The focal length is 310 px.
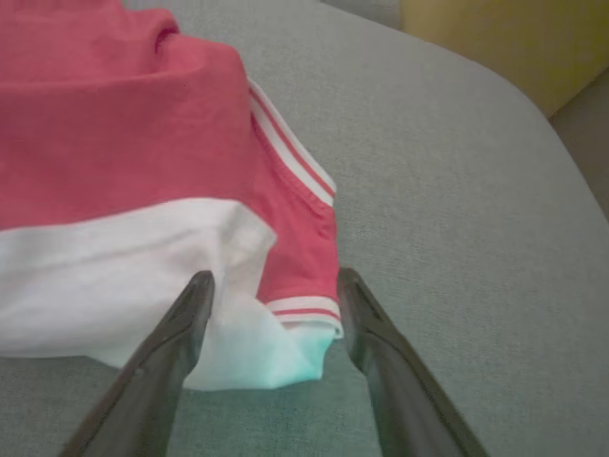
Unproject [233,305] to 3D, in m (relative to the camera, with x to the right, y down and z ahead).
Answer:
(-0.027, 0.029, 0.115)

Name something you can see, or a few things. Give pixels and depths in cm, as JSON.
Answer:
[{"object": "white sleeve", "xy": [104, 280], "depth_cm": 10.2}]

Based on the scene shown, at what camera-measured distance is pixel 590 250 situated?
277 millimetres

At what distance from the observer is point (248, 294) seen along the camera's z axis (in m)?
0.122

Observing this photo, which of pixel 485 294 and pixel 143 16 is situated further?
pixel 485 294

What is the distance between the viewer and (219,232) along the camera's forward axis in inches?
4.49

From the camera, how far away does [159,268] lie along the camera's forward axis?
107 mm

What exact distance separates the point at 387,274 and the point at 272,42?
20.8cm

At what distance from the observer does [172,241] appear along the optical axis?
110 millimetres

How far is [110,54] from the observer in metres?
0.139

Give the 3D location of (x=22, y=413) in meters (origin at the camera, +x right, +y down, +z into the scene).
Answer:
(-0.113, 0.074, 0.105)

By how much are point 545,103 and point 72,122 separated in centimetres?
74.1

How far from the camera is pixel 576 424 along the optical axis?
183mm

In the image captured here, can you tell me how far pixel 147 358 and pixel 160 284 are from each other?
0.140 feet

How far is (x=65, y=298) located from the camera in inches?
3.80

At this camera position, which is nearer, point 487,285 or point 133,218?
point 133,218

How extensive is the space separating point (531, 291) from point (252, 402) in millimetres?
202

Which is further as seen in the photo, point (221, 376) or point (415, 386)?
point (221, 376)
